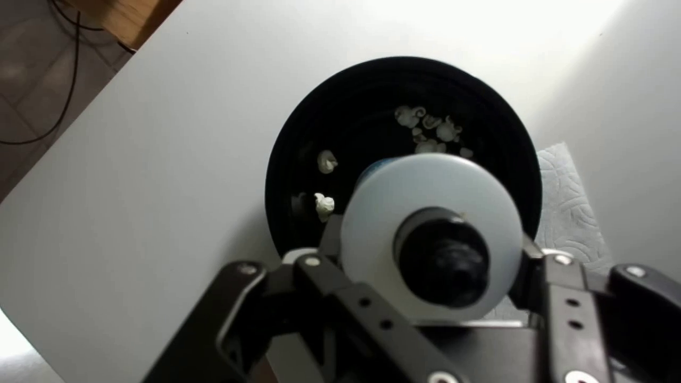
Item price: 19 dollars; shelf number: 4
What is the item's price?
The item's price is 19 dollars.
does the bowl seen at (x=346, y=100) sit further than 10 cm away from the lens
yes
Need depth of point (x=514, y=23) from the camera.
29.2 cm
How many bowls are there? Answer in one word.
One
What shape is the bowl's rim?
The bowl's rim is round.
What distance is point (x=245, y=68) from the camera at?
31.8 cm
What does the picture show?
A gripper holds a pale round object with a dark knob over a black bowl containing some small whitish pieces, on a white table beside a paper towel.
